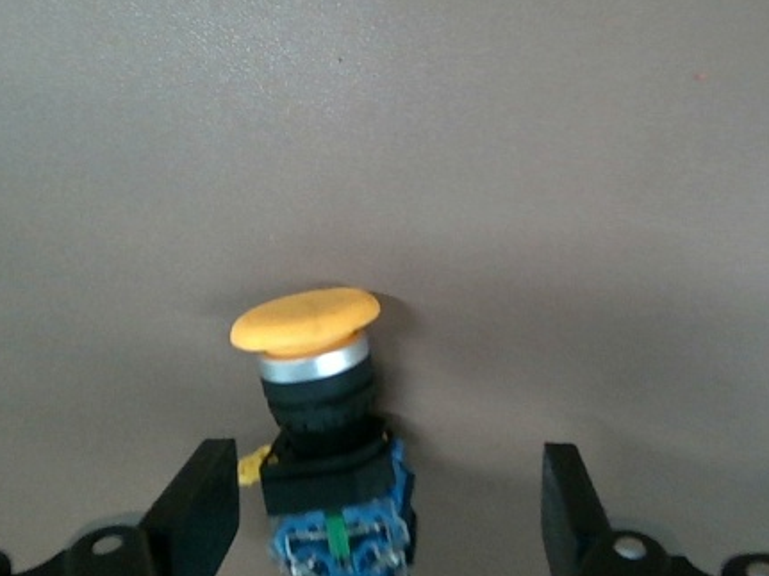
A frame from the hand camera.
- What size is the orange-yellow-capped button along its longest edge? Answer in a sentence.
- A ruler laid along the orange-yellow-capped button would read about 3.8 cm.
